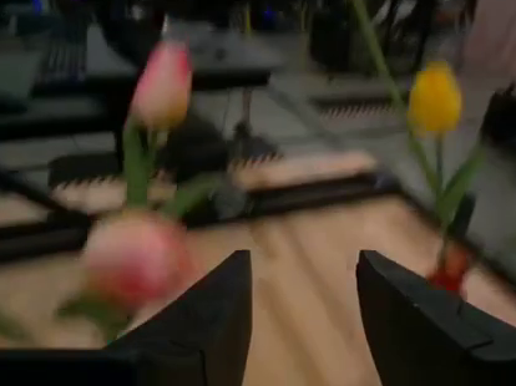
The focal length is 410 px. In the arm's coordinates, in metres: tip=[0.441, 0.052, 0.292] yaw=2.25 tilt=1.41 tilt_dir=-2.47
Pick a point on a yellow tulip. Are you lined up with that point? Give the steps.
Yellow tulip: at (434, 106)
Spot straight below the gripper: below the picture
Error right in the picture ≈ 0.105 m
Error up in the picture ≈ 0.190 m
Picture right, in the arm's axes = (cos(yaw), sin(yaw)) = (cos(2.25), sin(2.25)) = (-0.628, 0.778)
Picture up, in the arm's axes = (-sin(yaw), cos(yaw)) = (-0.778, -0.628)
Move = error right × picture right + error up × picture up = 0.105 × (-0.628, 0.778) + 0.190 × (-0.778, -0.628) = (-0.214, -0.038) m
Target = tip + move = (0.441, 0.052) + (-0.214, -0.038) = (0.227, 0.014) m
Length of the move = √((-0.214)² + (-0.038)²) = 0.217 m
Lined up (within 0.02 m)? 0.217 ≥ 0.02, so no
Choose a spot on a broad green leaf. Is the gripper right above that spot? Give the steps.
Broad green leaf: at (456, 188)
Spot straight below the gripper: below the picture
Error right in the picture ≈ 0.146 m
Error up in the picture ≈ 0.208 m
Picture right, in the arm's axes = (cos(yaw), sin(yaw)) = (cos(2.25), sin(2.25)) = (-0.628, 0.778)
Picture up, in the arm's axes = (-sin(yaw), cos(yaw)) = (-0.778, -0.628)
Move = error right × picture right + error up × picture up = 0.146 × (-0.628, 0.778) + 0.208 × (-0.778, -0.628) = (-0.254, -0.017) m
Target = tip + move = (0.441, 0.052) + (-0.254, -0.017) = (0.187, 0.035) m
Length of the move = √((-0.254)² + (-0.017)²) = 0.255 m
Lined up (within 0.02 m)? 0.255 ≥ 0.02, so no
